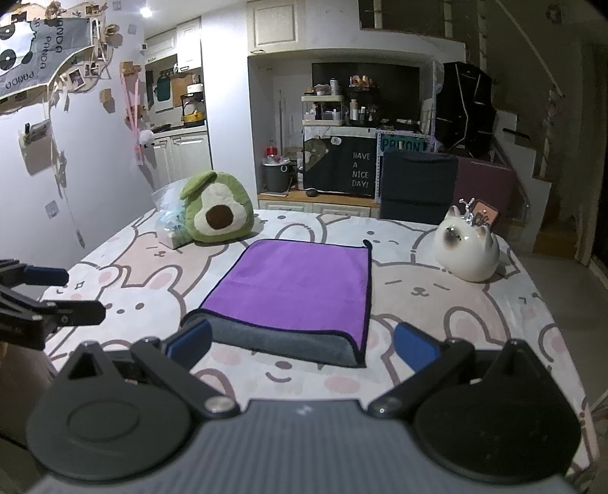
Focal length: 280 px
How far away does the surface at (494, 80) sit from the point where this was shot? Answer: 1.43 m
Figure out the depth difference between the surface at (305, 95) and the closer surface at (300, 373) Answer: 1.65 m
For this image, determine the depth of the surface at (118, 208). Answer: 1.07 m
